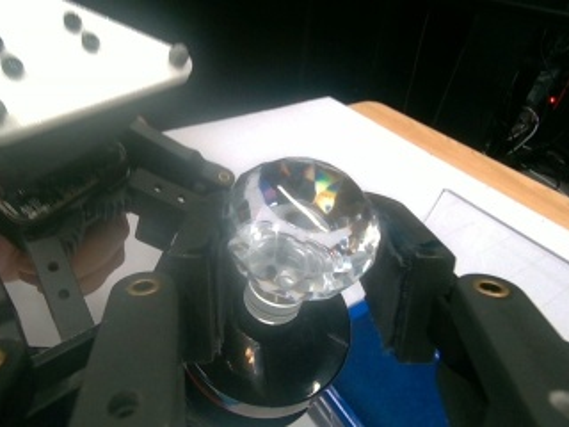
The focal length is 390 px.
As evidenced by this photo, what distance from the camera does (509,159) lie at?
1.778 m

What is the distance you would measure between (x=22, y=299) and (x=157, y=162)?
0.186m

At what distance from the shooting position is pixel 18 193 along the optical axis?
118 millimetres

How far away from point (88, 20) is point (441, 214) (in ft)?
0.716

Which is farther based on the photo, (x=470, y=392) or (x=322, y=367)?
(x=322, y=367)

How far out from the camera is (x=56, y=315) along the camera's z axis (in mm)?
114

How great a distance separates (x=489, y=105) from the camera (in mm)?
1435

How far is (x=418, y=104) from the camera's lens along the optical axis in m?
1.458

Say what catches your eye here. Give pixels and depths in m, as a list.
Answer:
- crystal knob [303,226]: 0.080 m

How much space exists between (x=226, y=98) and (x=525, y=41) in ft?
3.280

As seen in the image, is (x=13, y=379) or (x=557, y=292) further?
(x=557, y=292)

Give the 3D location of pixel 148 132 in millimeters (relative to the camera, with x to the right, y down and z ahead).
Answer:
(-56, -33, 155)

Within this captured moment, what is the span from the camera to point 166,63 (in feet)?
0.364

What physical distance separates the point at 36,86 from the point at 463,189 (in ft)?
1.365

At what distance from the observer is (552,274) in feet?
0.692

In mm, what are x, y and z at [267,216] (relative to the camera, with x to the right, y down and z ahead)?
(-4, 1, 81)

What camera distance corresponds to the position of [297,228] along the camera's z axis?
0.079 metres

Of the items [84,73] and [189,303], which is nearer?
[189,303]
